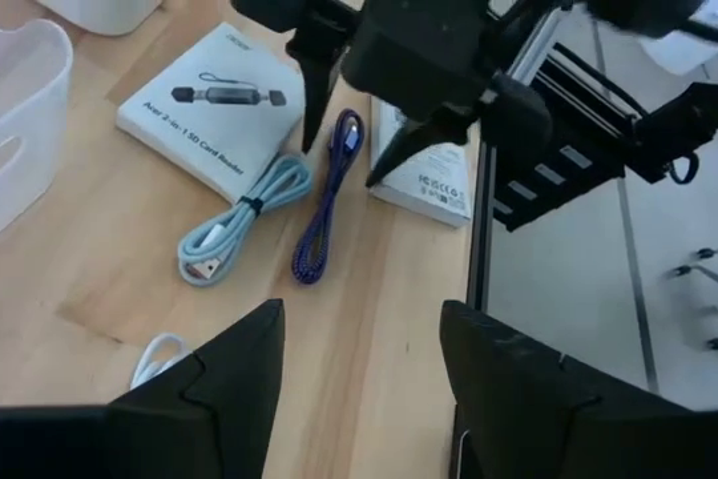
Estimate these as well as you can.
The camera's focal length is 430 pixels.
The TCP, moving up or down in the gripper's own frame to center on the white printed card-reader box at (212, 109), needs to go 4.3cm up.
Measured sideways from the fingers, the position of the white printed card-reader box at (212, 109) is 8.1cm to the left.
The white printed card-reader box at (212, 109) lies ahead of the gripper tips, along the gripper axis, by 18.1cm.
